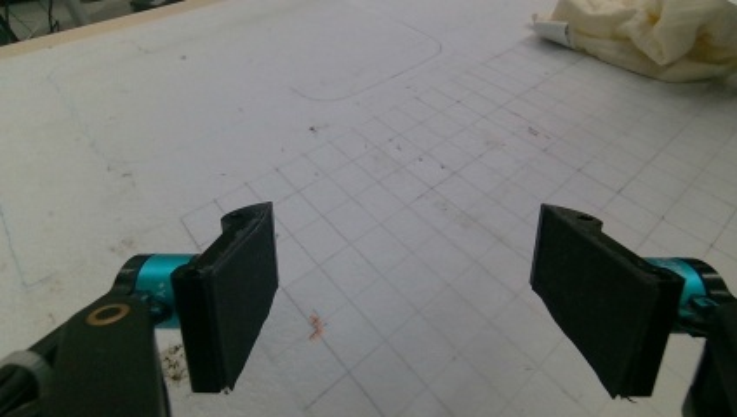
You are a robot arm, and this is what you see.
Question: Can you measure point <265, 221> to the cloth at <644, 33>?
Answer: 33.0 centimeters

Question: What depth does the camera see the cloth at <644, 33> at?
Answer: 28.3 centimeters

Question: Not the pixel distance, the real one: how far is point <153, 388> from point <614, 188>?
Answer: 24.4 centimeters

Question: Looking at this photo, what's the depth of point <153, 388>?
Answer: 4.9 centimeters

Question: Can you estimate how far point <678, 46> is from point <581, 268>?
Answer: 29.4 centimeters

Question: In this image, which is closer: point <614, 188> or point <265, 221>?
Answer: point <265, 221>

